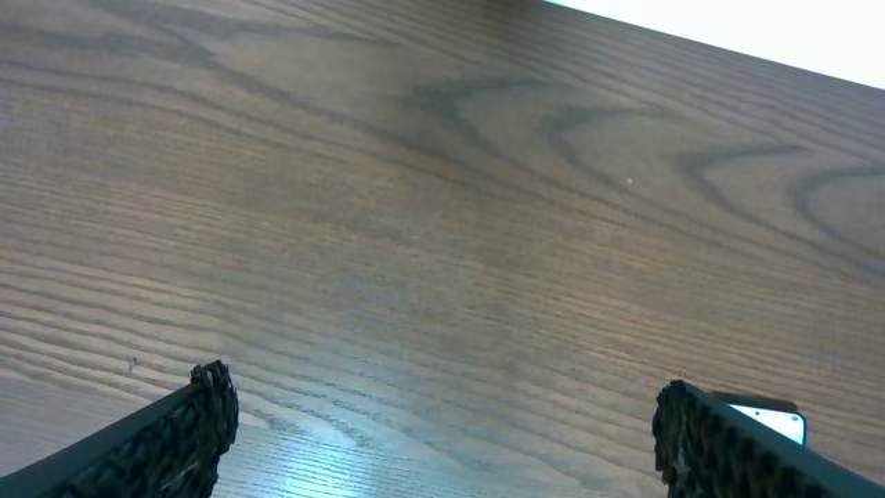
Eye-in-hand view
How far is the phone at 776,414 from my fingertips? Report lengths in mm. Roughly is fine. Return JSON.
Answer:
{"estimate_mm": 344}
